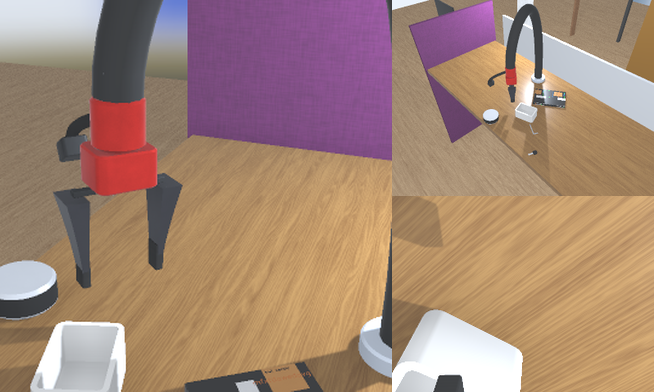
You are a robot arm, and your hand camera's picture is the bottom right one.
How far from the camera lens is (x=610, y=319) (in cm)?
21.0

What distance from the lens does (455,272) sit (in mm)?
199

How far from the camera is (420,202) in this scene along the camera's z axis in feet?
0.594

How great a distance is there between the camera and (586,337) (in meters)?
0.217

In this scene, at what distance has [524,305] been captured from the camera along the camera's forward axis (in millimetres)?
208

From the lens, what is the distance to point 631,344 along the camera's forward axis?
218 mm

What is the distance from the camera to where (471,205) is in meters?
0.181
